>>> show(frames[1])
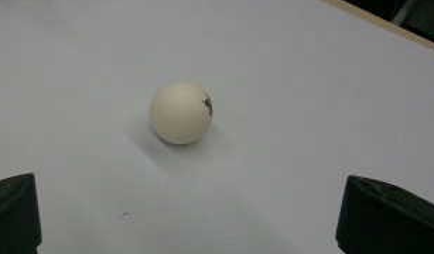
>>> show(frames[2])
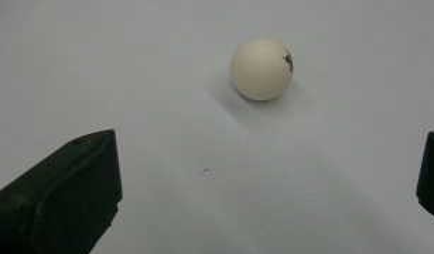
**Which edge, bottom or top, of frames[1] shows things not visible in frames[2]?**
Top

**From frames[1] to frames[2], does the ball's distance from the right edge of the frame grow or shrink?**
Shrink

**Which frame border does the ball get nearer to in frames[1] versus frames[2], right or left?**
Left

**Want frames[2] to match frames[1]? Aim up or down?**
Up

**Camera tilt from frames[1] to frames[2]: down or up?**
Down

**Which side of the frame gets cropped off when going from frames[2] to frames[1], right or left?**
Left

